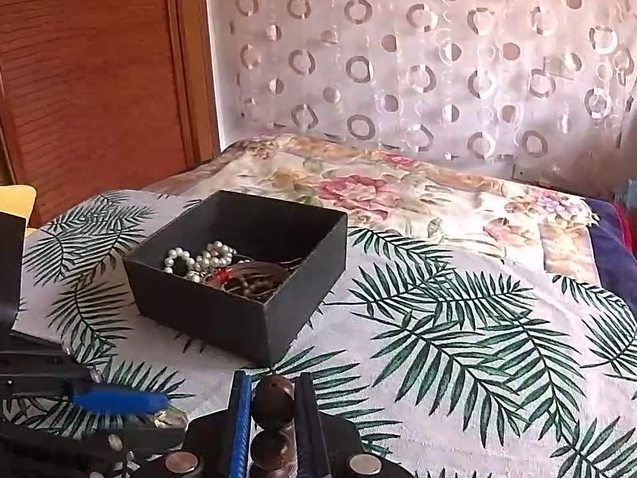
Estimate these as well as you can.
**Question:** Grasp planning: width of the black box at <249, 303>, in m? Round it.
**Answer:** 0.14

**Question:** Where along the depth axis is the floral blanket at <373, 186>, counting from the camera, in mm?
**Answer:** 1206

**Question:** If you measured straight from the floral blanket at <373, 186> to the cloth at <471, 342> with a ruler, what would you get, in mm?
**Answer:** 1021

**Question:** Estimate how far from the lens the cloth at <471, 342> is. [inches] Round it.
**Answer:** 10

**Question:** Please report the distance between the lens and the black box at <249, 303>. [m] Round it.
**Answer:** 0.23

